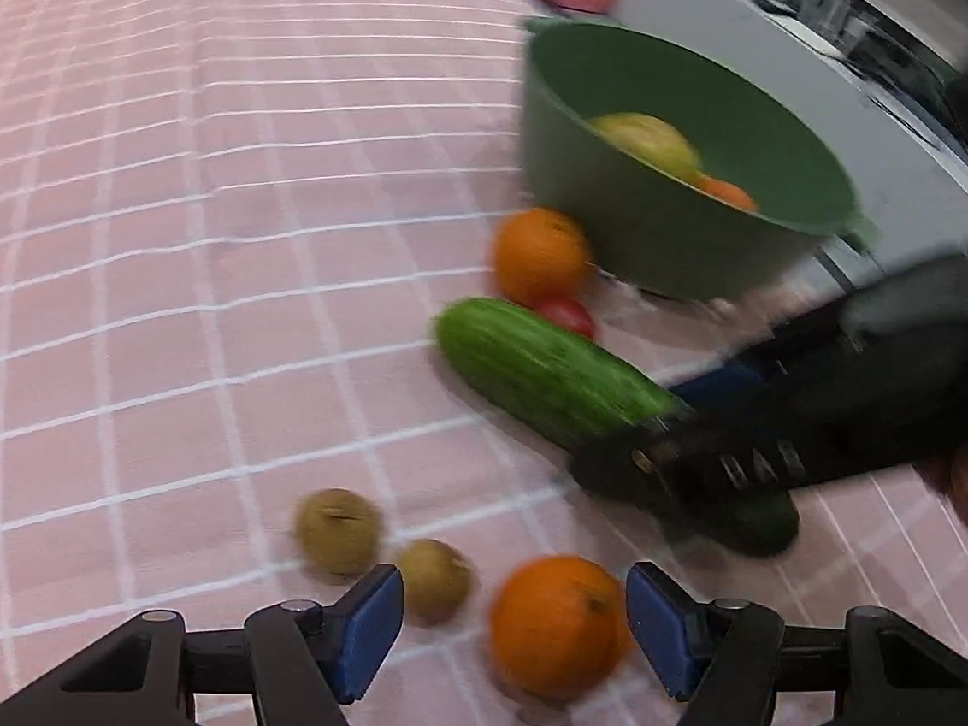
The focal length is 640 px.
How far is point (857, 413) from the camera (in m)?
0.117
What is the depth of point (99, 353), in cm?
21.3
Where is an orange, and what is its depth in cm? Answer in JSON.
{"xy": [560, 632], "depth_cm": 17.5}
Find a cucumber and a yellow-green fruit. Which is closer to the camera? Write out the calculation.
Cucumber: at (551, 377), depth ≈ 22.5 cm
Yellow-green fruit: at (337, 528), depth ≈ 18.3 cm
Comparison: 18.3 < 22.5
Closer to the camera: yellow-green fruit
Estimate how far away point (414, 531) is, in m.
0.214
